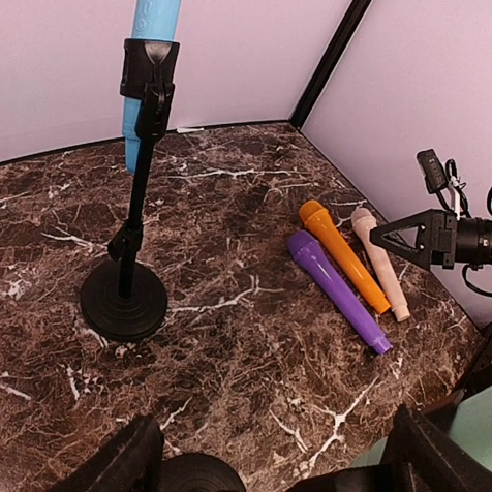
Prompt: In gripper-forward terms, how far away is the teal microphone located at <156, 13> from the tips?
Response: 19.4 cm

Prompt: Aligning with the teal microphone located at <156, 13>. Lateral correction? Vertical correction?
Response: left by 8.4 cm and up by 15.4 cm

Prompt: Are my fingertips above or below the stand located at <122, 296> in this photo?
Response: below

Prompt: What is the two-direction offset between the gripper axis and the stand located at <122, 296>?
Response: left by 17.8 cm and down by 12.9 cm

